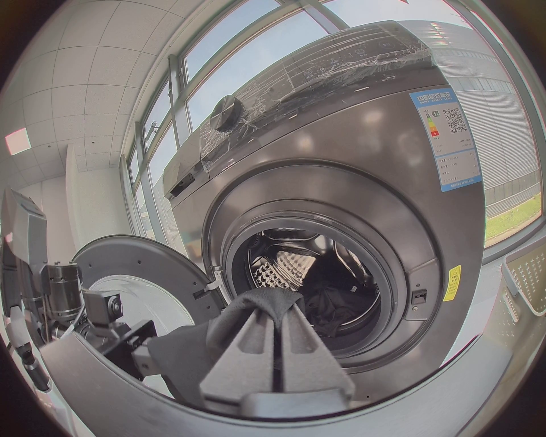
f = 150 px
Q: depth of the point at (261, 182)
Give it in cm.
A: 21.0 centimetres
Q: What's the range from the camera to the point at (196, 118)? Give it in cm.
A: 118.8 centimetres
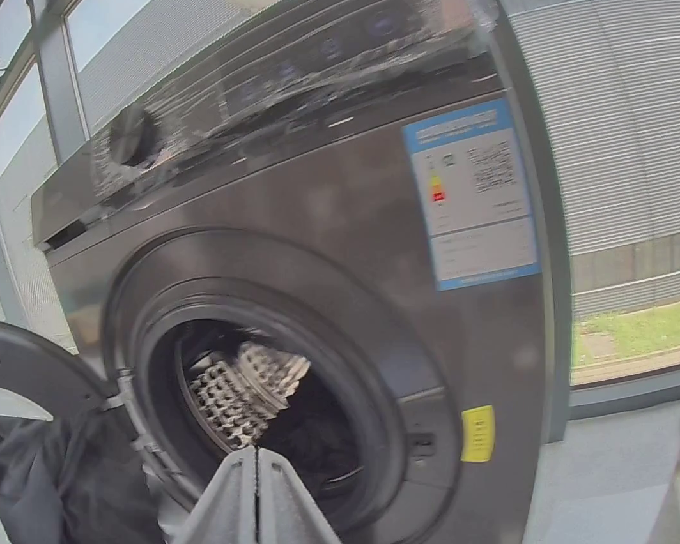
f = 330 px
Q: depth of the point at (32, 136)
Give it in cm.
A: 128.1 centimetres
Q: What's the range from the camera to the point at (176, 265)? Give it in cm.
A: 30.3 centimetres
